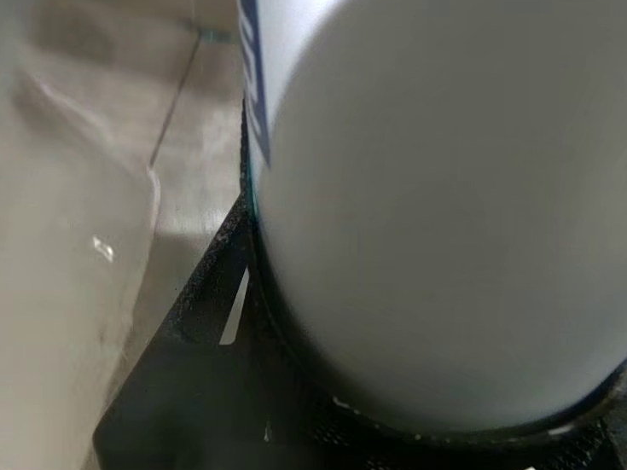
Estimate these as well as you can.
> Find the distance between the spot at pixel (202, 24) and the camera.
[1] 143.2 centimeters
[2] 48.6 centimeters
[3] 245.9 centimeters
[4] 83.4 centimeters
2
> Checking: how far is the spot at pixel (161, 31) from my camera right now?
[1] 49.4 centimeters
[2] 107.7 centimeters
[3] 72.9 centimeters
1
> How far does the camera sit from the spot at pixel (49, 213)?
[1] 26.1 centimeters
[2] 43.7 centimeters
2
